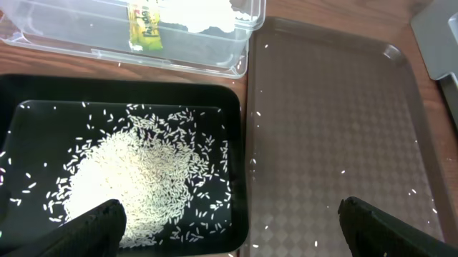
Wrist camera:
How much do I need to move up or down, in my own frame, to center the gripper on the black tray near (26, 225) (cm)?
11.4 cm down
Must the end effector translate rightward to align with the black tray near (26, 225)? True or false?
False
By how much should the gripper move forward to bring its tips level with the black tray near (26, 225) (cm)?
9.1 cm
